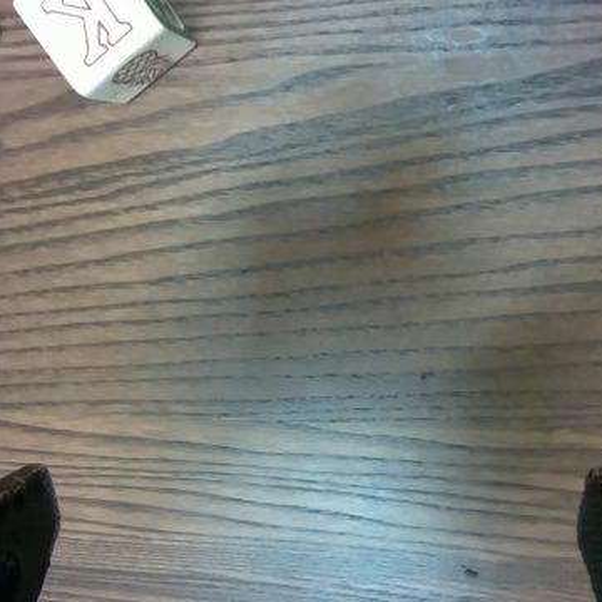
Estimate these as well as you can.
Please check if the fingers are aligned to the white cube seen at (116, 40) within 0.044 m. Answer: no
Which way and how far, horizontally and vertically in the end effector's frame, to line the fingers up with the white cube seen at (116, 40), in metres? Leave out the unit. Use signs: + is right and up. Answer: (-0.052, 0.074)
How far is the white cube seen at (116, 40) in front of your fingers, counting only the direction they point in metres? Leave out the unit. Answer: 0.082
